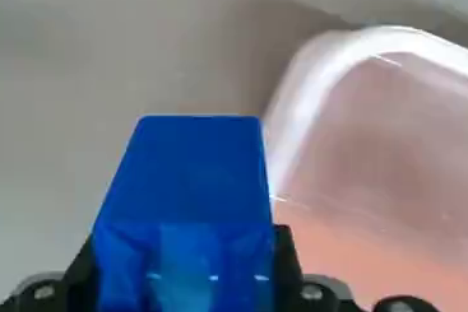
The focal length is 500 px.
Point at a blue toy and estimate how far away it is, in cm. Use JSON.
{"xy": [184, 238], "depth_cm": 11.8}
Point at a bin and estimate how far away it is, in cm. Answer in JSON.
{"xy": [448, 182], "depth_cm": 49.6}
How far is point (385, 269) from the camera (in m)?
0.516
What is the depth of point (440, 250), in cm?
51.5
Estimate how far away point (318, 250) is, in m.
0.507
